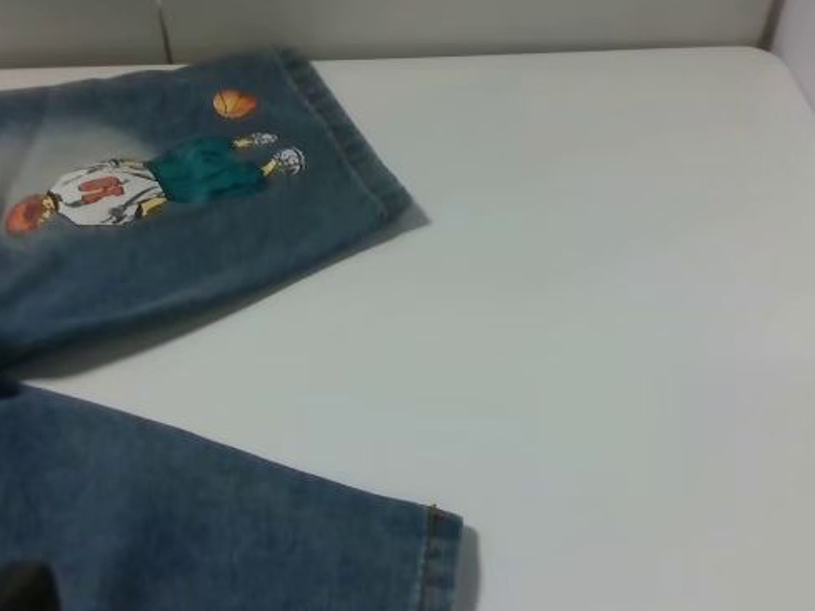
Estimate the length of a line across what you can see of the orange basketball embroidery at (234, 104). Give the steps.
Actual size ~ 2.5 cm
Edge pixels: (214, 104), (255, 104)
Size in the image = 255 - 214 = 41 px
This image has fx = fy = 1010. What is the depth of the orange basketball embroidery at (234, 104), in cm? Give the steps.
Depth = focal length * actual size / size in the image = 1010 * 2.5 / 41 = 61.6 cm
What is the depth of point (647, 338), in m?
0.505
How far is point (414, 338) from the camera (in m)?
0.501
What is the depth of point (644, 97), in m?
0.640
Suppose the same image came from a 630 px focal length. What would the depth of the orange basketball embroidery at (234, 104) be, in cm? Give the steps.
Depth = focal length * actual size / size in the image = 630 * 2.5 / 41 = 38.4 cm
